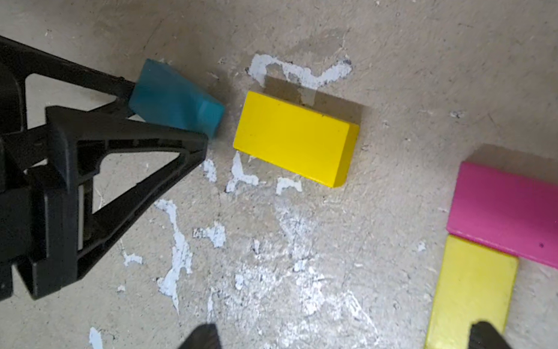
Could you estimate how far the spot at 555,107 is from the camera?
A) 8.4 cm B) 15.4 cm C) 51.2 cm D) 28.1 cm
B)
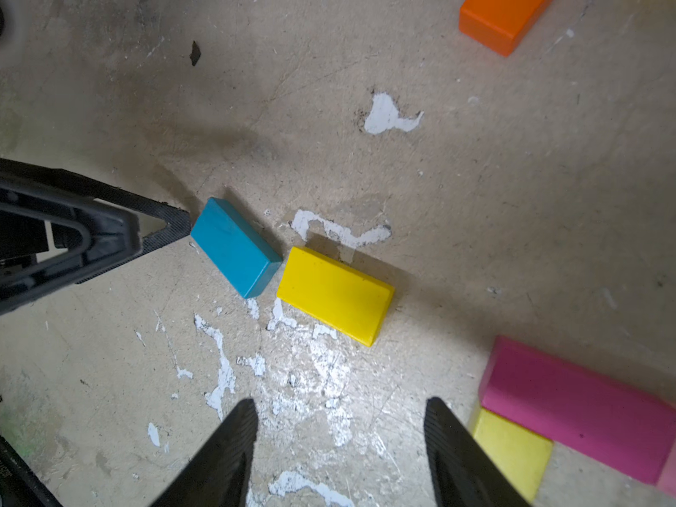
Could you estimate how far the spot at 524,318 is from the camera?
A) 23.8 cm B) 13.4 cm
B)
